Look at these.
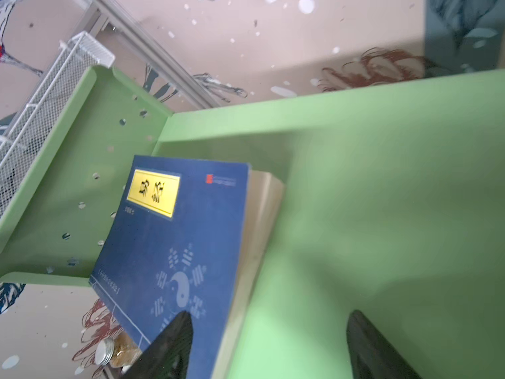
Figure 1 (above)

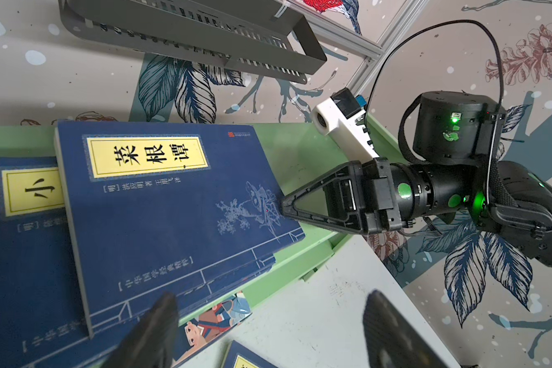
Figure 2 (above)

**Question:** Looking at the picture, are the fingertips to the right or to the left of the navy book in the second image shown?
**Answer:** right

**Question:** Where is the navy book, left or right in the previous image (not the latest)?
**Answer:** left

